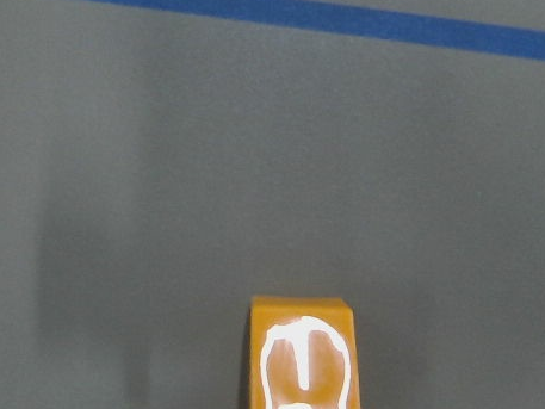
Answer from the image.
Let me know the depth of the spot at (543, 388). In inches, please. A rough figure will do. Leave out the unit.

8

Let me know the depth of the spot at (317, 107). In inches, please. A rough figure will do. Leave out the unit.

7

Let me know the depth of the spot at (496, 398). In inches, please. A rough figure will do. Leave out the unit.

8

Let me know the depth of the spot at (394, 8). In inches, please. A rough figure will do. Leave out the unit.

7

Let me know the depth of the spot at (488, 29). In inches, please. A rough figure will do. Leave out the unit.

7

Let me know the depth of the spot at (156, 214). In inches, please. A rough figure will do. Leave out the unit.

7

